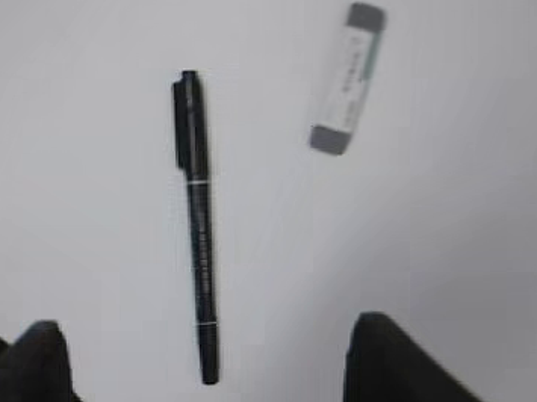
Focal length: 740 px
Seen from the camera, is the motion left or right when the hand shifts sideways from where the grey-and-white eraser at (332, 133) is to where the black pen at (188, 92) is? left
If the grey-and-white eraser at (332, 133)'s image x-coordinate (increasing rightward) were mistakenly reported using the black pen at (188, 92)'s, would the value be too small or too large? too small
